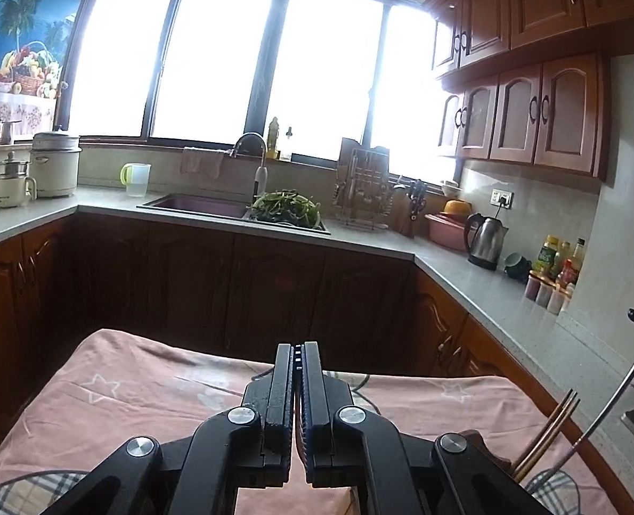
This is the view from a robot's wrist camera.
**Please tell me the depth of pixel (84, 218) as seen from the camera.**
roughly 3.7ft

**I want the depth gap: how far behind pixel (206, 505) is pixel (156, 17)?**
roughly 4.8ft

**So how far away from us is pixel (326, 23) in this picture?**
roughly 5.5ft

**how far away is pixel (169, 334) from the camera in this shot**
roughly 4.3ft

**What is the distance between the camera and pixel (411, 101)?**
roughly 6.1ft

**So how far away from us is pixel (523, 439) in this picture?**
roughly 1.3ft

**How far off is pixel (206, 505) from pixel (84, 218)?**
roughly 4.7ft

